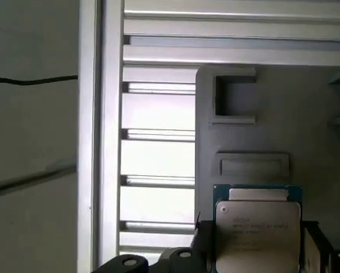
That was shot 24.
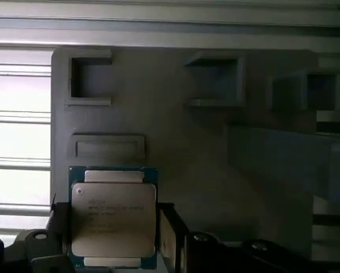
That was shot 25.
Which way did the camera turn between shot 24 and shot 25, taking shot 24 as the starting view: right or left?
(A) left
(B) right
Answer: B
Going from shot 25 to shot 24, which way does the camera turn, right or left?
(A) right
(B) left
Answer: B
